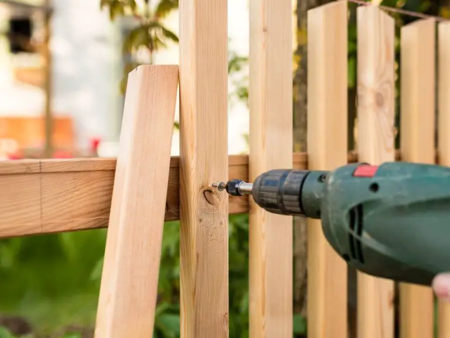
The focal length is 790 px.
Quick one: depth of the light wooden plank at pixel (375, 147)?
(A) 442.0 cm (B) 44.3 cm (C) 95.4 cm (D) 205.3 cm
C
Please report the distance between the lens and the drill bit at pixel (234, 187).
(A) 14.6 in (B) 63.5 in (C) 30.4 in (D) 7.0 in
C
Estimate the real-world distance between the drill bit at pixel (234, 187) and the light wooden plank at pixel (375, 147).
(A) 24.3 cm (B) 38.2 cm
A
